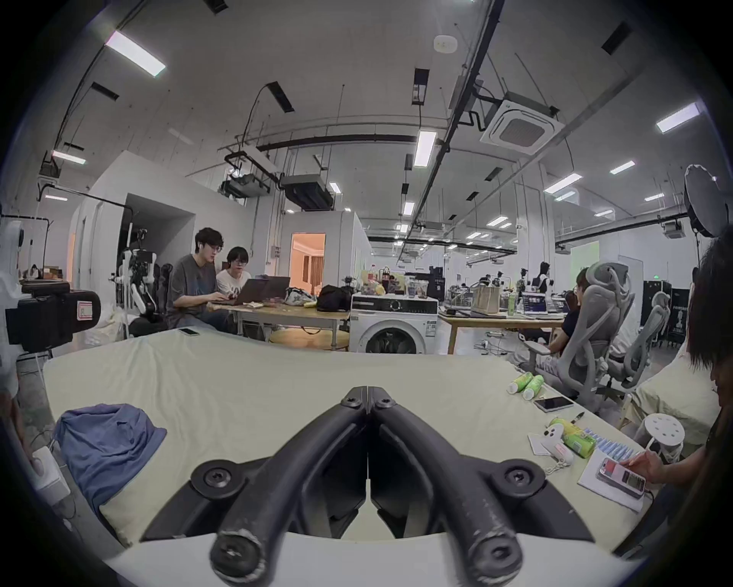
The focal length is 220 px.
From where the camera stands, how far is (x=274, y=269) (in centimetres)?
614.7

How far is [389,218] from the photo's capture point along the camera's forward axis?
27.358 ft

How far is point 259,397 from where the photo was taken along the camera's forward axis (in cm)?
54.7

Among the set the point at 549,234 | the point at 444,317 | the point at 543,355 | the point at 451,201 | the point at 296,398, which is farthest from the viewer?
the point at 451,201

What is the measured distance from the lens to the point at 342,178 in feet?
24.531

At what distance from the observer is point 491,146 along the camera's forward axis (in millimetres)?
4662

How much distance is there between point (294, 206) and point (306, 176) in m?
1.834

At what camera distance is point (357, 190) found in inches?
312.41

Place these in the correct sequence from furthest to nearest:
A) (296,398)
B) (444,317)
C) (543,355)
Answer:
(444,317)
(543,355)
(296,398)

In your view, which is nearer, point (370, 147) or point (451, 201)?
point (370, 147)

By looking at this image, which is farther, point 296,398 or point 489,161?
point 489,161

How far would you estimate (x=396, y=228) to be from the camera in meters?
8.247

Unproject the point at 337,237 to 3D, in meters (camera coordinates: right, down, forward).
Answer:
(-0.851, -1.667, 6.268)

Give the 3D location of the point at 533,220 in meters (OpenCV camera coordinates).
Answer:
(4.903, -2.157, 4.924)

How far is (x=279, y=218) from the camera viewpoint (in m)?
6.110

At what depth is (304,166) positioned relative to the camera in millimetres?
6536

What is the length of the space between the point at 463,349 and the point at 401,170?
646.6 centimetres

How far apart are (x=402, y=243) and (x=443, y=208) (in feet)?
7.544

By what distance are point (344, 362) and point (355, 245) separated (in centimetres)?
609.0

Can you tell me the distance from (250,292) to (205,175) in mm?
6501

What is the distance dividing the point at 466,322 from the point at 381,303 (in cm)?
58.6

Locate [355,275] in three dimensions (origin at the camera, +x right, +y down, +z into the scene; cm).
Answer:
(-34.9, -59.9, 703.8)

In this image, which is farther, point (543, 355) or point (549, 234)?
point (549, 234)
